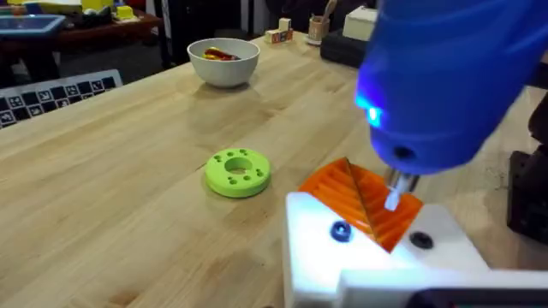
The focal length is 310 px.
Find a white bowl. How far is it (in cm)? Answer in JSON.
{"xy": [225, 74], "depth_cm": 61.7}
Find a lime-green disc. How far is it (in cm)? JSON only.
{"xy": [236, 167], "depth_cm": 44.2}
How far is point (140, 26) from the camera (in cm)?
142.8
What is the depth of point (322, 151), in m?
0.50
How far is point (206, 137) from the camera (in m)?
0.52
